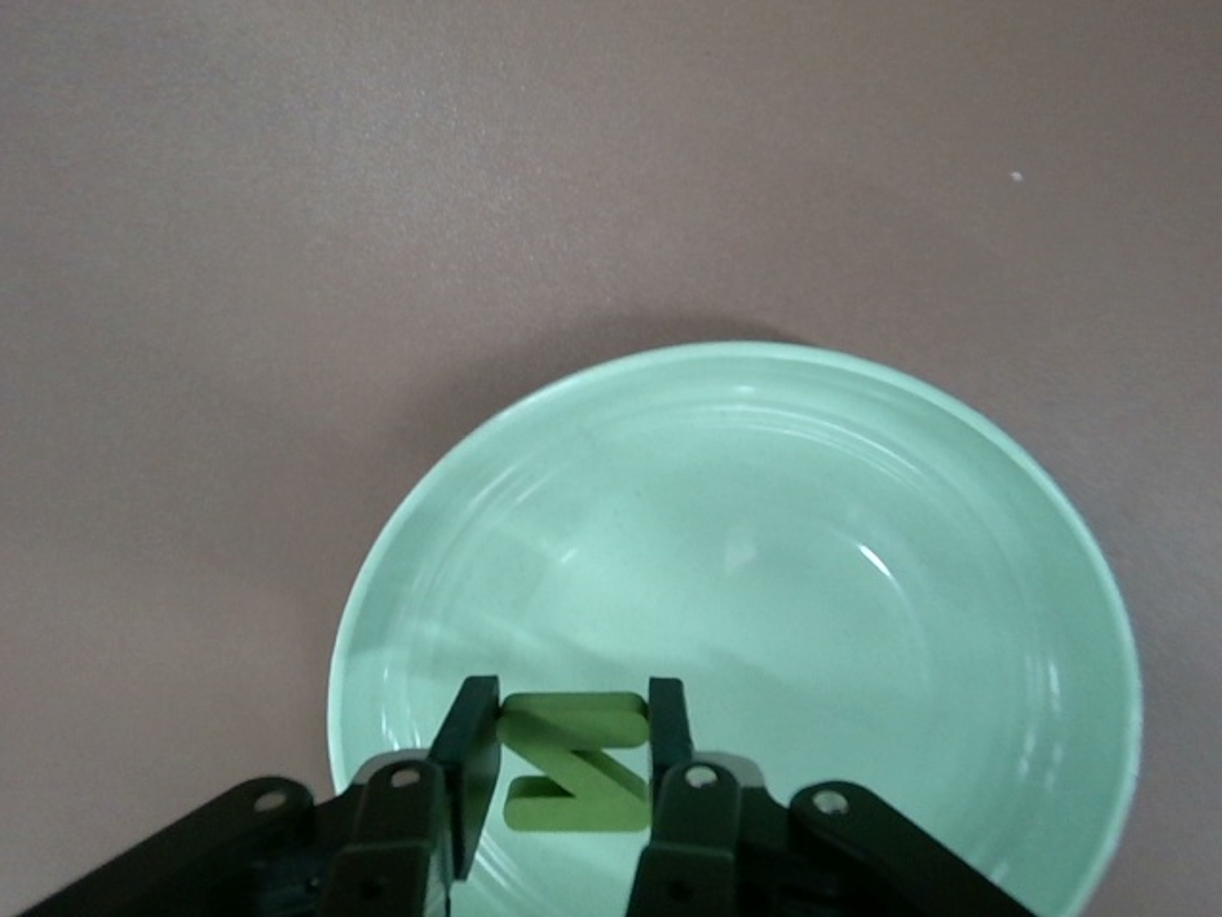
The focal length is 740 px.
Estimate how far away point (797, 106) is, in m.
0.182
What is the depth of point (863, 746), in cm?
20.7
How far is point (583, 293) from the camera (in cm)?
19.1
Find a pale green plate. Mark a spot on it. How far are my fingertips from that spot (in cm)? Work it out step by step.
Where the fingertips would meet: pixel (570, 746), depth ≈ 16.4 cm
Pale green plate: pixel (783, 526), depth ≈ 19.5 cm
Forward = object depth − fingertip depth = 19.5 − 16.4 = 3.1 cm
Right of the fingertips ≈ 5.4 cm
Down from the fingertips ≈ -4.6 cm
Straight-line distance = √(forward² + right² + down²) = √(3.1² + 5.4² + (-4.6)²) = 7.7 cm
